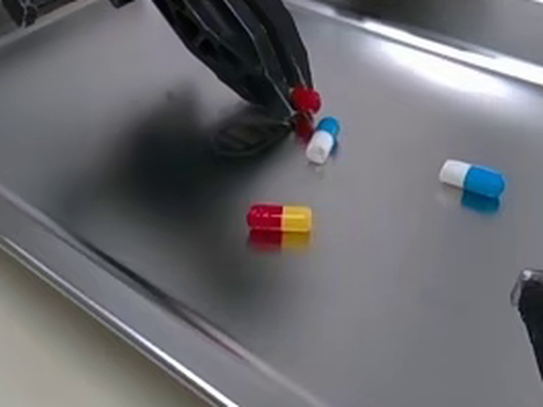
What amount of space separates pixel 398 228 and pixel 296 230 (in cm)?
3.0

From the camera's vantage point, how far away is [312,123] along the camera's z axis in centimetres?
27.1

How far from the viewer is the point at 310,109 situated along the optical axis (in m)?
0.272

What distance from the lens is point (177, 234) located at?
0.767 ft

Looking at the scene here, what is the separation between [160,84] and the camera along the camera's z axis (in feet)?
0.986

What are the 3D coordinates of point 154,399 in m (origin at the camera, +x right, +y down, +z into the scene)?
(-0.028, 0.047, 0.187)

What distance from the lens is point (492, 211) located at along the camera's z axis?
0.781 feet

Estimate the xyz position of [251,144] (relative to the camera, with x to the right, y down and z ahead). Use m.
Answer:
(-0.007, -0.019, 0.268)

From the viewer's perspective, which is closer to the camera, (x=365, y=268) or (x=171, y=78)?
(x=365, y=268)

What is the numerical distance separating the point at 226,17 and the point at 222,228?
0.072 metres

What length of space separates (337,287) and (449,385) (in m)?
0.042

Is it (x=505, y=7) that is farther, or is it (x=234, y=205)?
(x=505, y=7)

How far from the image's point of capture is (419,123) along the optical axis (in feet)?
0.899

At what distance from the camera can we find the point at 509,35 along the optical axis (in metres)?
0.296

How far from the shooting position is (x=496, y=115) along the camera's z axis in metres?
0.276

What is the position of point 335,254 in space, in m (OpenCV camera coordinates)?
(0.017, 0.015, 0.226)

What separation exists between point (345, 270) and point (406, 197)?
0.122 ft

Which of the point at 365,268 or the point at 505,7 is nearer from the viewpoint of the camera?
the point at 365,268

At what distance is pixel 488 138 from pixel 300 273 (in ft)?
0.283

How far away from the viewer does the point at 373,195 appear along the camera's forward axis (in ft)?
0.807
